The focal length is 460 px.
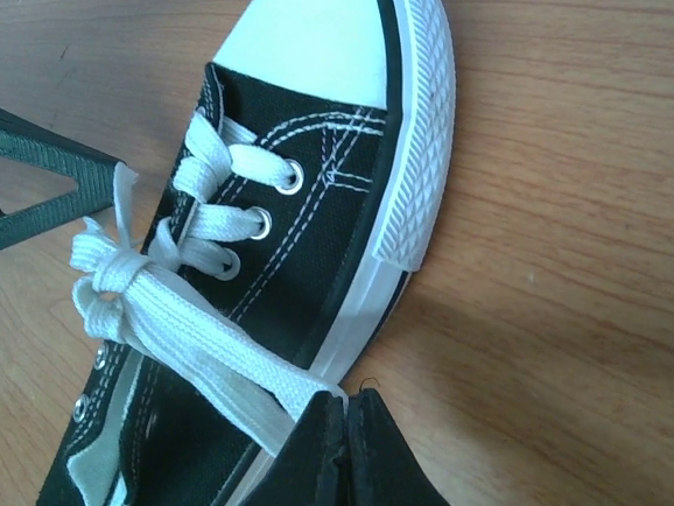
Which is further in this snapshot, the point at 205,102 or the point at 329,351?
the point at 205,102

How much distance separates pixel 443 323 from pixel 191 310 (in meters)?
0.067

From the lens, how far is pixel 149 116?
231 millimetres

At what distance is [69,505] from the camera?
133 mm

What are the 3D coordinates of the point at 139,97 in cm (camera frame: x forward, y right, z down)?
(24.1, -10.5, -8.3)

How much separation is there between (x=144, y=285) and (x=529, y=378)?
0.097 m

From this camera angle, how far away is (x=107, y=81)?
0.867 feet

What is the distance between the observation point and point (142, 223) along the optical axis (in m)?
0.213

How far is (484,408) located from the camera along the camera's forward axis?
0.382ft

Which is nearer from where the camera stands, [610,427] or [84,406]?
[610,427]

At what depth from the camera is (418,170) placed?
0.118 m

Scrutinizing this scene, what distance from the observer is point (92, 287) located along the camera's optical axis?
113 millimetres

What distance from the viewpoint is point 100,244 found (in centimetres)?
12.0

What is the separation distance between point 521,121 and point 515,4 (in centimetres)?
4.0

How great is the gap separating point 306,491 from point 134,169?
0.685 ft

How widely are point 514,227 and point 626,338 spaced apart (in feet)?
0.123

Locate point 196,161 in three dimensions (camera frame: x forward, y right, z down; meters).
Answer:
(0.126, -0.039, -0.025)

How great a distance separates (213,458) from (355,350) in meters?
0.047

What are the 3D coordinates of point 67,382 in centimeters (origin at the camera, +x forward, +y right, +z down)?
(21.7, -12.9, 6.2)

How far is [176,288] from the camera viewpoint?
11.1cm
